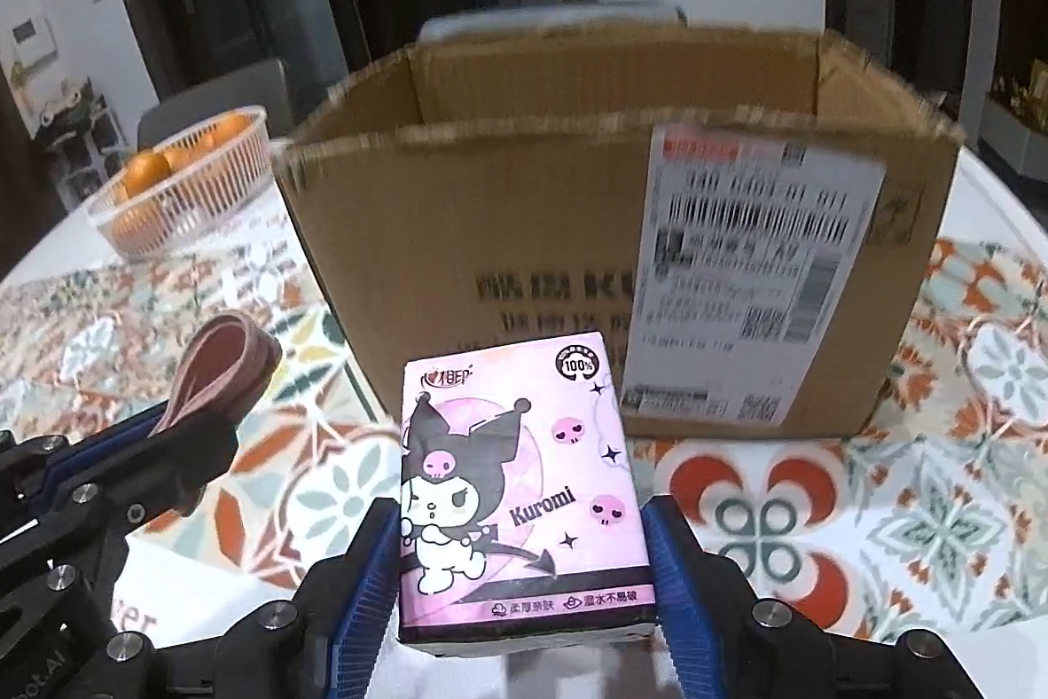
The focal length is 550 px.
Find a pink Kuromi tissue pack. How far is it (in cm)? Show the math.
Pixel: (519, 499)
Edges: (401, 506), (632, 482)
Apparent span = √((632 - 401)² + (506 - 482)²) = 232 px
Actual span ≈ 4.8 cm
Distance from the camera = focal length × actual span / apparent span = 550 × 4.8 / 232 = 11.4 cm
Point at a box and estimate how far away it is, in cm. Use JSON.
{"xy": [603, 251], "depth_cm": 17.0}
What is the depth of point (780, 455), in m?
0.224
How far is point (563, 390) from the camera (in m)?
0.120
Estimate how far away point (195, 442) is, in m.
0.116
